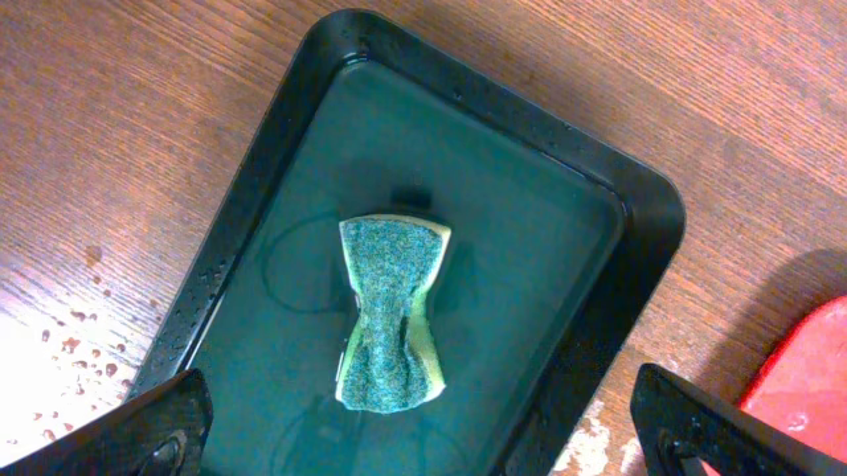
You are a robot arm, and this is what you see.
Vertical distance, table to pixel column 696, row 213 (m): 0.00
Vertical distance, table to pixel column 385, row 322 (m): 0.03
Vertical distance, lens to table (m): 0.23
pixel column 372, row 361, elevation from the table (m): 0.03
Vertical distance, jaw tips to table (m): 0.14
